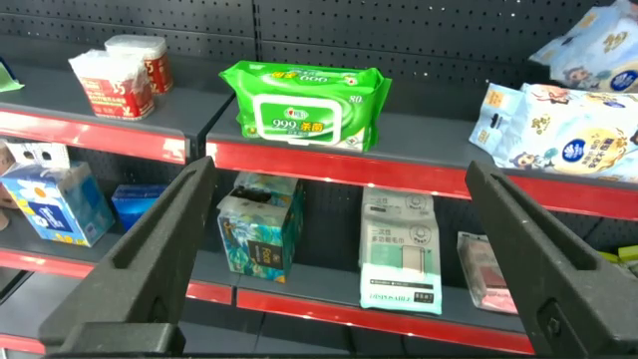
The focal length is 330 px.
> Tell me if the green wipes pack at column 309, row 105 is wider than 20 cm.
No.
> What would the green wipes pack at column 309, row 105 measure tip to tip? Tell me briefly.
Looks like 19 cm.
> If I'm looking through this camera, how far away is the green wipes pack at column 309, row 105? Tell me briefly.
I'd estimate 41 cm.
